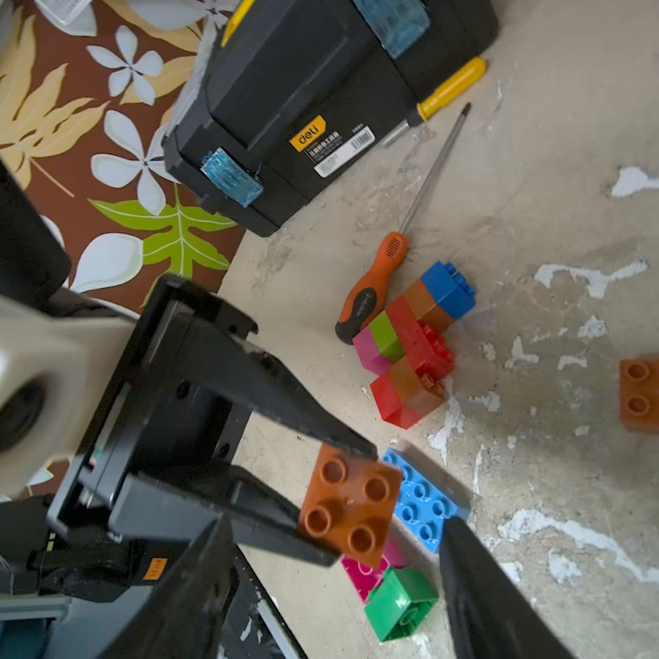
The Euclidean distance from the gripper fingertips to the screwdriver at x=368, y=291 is 0.259 m.
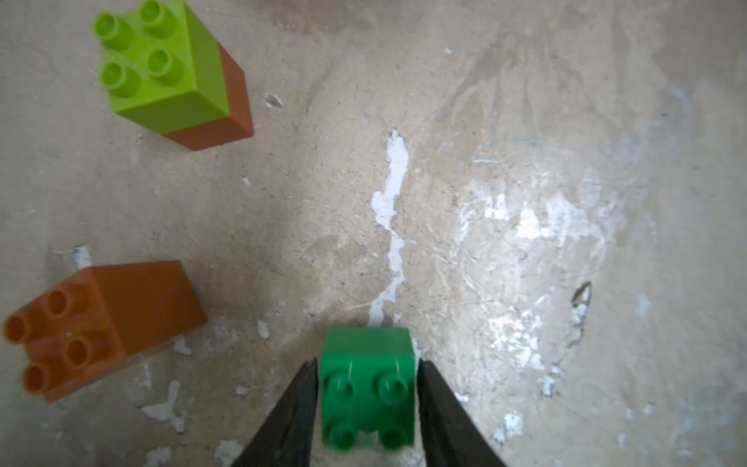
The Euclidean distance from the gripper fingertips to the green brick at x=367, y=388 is 0.011 m.
